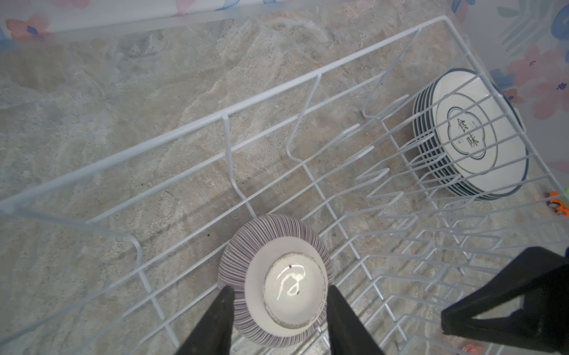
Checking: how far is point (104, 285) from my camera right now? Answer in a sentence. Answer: The depth of point (104, 285) is 18 cm.
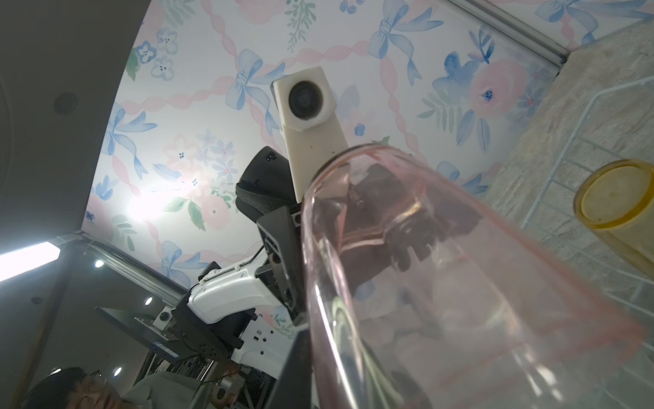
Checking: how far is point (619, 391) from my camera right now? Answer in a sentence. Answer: The depth of point (619, 391) is 26 cm.
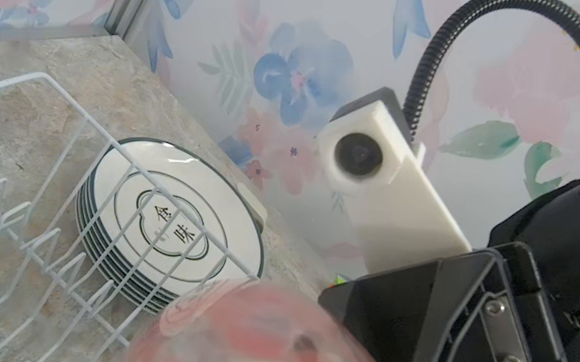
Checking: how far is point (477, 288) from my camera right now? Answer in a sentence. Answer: The depth of point (477, 288) is 19 cm.
